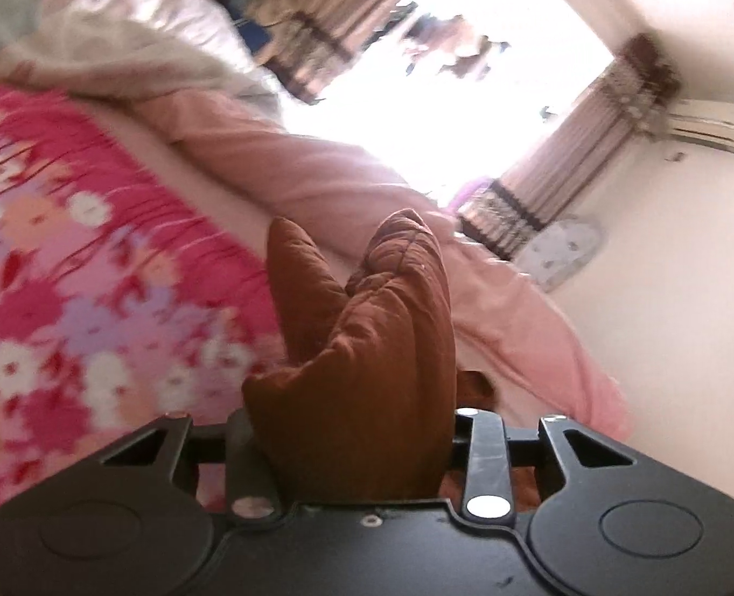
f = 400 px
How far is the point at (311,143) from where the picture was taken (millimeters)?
634
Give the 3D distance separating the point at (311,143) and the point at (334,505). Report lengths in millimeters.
649
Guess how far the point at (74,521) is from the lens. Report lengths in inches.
1.8
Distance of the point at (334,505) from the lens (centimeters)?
6.3
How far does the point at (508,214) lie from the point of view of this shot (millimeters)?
2523
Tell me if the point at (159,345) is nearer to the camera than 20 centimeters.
no
